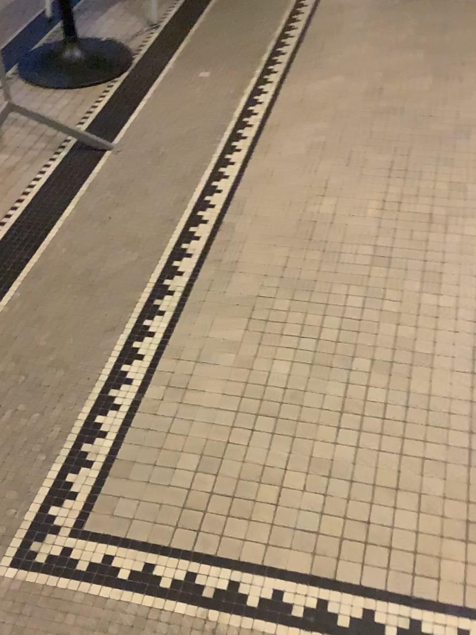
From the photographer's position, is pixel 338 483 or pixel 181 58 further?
pixel 181 58

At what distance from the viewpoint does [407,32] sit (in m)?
3.12

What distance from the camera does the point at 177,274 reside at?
2.01 metres

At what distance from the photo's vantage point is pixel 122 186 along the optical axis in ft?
7.69

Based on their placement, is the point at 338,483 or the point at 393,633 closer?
the point at 393,633

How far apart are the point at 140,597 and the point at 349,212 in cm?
127

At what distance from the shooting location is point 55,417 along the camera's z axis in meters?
1.64

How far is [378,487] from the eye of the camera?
1.48 metres

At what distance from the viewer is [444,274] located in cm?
197

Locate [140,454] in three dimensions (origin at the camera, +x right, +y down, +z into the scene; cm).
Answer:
(-20, 28, 156)

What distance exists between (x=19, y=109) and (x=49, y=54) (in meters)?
0.55

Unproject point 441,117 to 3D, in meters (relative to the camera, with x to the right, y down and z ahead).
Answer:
(0.67, -0.66, 2.59)

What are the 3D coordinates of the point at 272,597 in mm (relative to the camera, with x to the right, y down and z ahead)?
(60, 484, 1316)

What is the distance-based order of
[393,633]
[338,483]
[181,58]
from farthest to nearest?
1. [181,58]
2. [338,483]
3. [393,633]

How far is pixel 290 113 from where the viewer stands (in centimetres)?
266

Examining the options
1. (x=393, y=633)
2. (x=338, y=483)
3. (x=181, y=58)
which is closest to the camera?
(x=393, y=633)

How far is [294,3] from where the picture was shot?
339 centimetres

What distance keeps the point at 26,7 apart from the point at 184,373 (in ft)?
7.94

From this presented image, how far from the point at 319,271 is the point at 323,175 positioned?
0.46 m

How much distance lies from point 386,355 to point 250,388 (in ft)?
1.06

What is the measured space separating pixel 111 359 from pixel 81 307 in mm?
208

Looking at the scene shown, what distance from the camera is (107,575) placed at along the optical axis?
1354 mm
